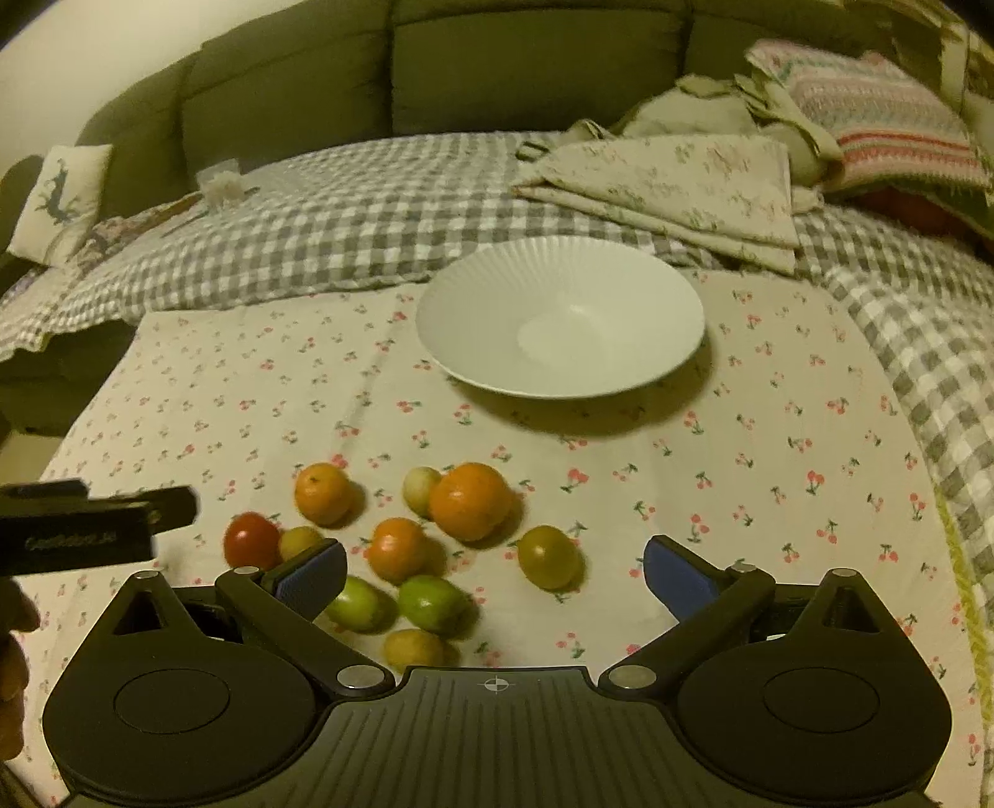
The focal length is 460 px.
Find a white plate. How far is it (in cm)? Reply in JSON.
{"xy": [550, 315], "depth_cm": 36.8}
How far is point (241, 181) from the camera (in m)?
0.571
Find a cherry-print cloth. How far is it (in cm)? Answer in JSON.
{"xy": [775, 452], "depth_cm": 25.4}
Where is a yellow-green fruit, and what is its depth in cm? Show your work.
Location: (550, 562)
Edge pixels: (525, 576), (569, 540)
Apparent span = √((569 - 525)² + (576 - 540)²) = 57 px
Real span ≈ 2.7 cm
Distance from the camera = focal length × real span / apparent span = 460 × 2.7 / 57 = 21.8 cm
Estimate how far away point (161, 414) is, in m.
0.349
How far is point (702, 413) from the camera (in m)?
0.285
